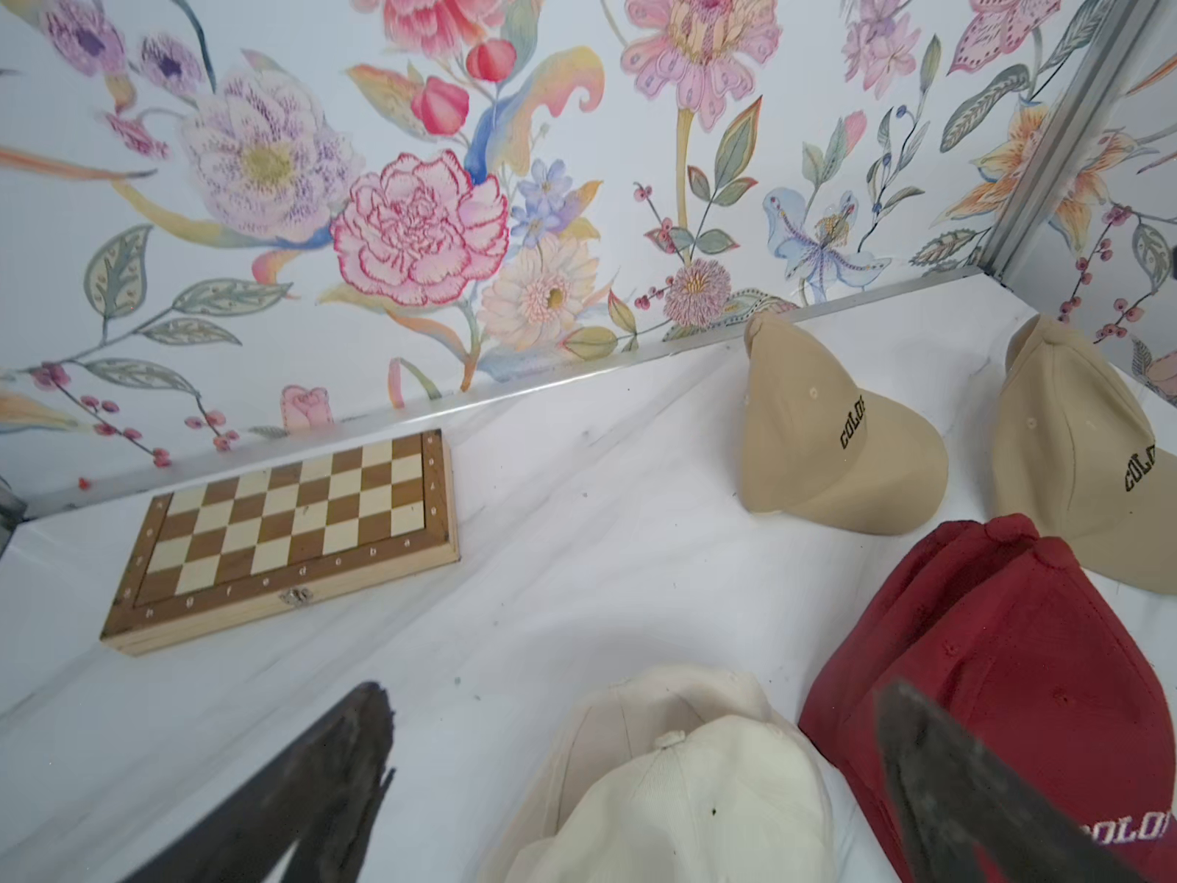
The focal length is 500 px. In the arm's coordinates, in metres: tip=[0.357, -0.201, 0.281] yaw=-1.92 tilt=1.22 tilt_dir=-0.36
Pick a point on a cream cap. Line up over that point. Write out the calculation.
Cream cap: at (689, 799)
Going straight down, the gripper lands at: (633, 822)
Error right in the picture ≈ 0.024 m
Error up in the picture ≈ 0.008 m
Picture right, in the arm's axes = (cos(yaw), sin(yaw)) = (cos(-1.92), sin(-1.92)) = (-0.342, -0.940)
Picture up, in the arm's axes = (-sin(yaw), cos(yaw)) = (0.940, -0.342)
Move = error right × picture right + error up × picture up = 0.024 × (-0.342, -0.940) + 0.008 × (0.940, -0.342) = (-0.001, -0.025) m
Target = tip + move = (0.357, -0.201) + (-0.001, -0.025) = (0.356, -0.226) m
Distance to move = √((-0.001)² + (-0.025)²) = 0.025 m
Already lined up (within 0.02 m)? 0.025 ≥ 0.02, so no
